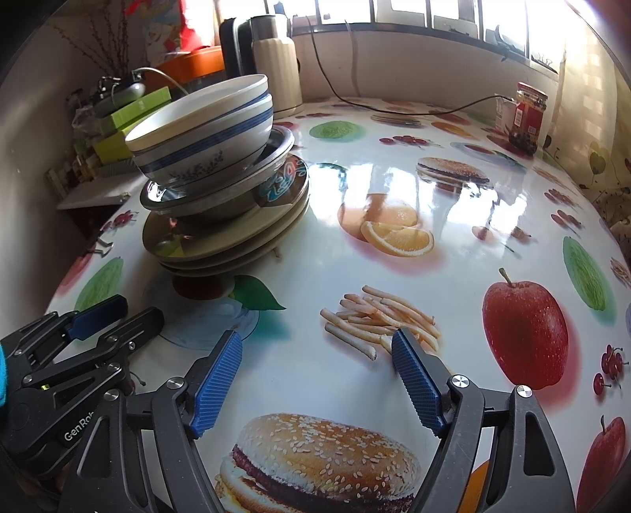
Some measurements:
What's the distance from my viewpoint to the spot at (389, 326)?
5.0 inches.
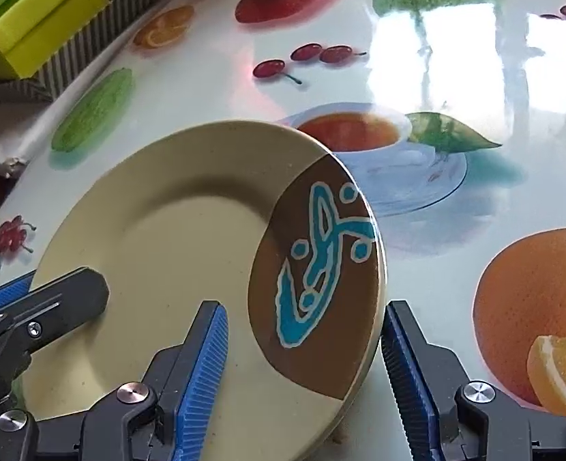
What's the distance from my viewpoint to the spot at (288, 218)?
5.5 inches.
